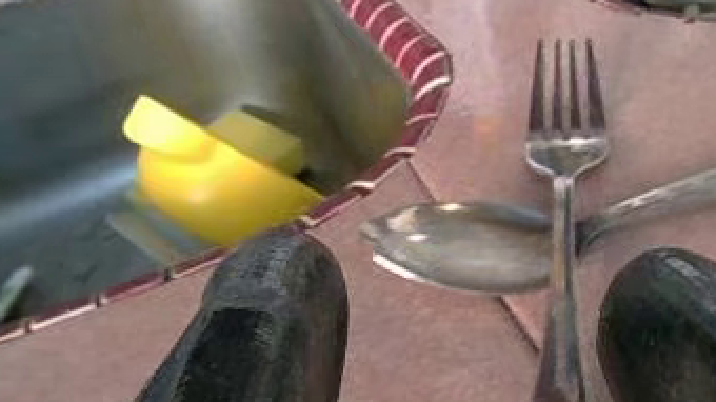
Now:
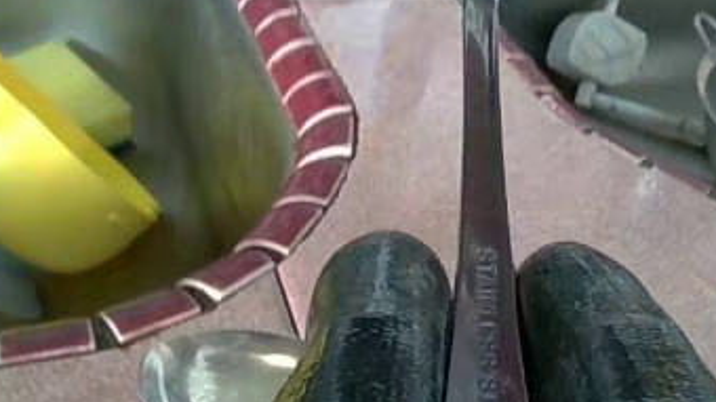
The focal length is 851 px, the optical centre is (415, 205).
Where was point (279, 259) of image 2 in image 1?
[409, 155]
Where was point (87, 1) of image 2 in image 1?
[247, 69]
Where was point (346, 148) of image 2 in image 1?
[445, 77]
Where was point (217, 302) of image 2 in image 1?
[372, 188]
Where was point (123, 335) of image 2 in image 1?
[313, 221]
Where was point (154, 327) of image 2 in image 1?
[333, 212]
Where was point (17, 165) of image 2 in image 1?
[227, 186]
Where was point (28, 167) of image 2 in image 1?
[234, 186]
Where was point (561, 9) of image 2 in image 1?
out of view
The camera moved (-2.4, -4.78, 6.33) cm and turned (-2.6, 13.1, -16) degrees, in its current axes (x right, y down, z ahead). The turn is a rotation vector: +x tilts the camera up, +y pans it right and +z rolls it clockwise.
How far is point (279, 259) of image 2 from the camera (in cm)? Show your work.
In image 1: (409, 155)
Lens distortion: small
Without the rotation = (409, 155) rotated by (2.6, -13.1, 16) degrees = (233, 87)
Parallax in y = 87 - 259 = -172 px
Pixels from centre = 87 - 205 = -118 px
Depth = (focal length * move down - pixels from centre * move ahead) / parallax = (851 * (-4.78) - (-118) * 6.33) / (-172) = (-4067.78 - (-746.94)) / (-172) = -3320.84 / (-172) = 19.3 cm
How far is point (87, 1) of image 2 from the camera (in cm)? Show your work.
In image 1: (247, 69)
Lens distortion: small
Without the rotation = (247, 69) rotated by (2.6, -13.1, 16) degrees = (86, -55)
Parallax in y = -55 - 1 = -56 px
Pixels from centre = -55 - 205 = -260 px
Depth = (focal length * move down - pixels from centre * move ahead) / parallax = (851 * (-4.78) - (-260) * 6.33) / (-56) = (-4067.78 - (-1645.8)) / (-56) = -2421.98 / (-56) = 43.2 cm
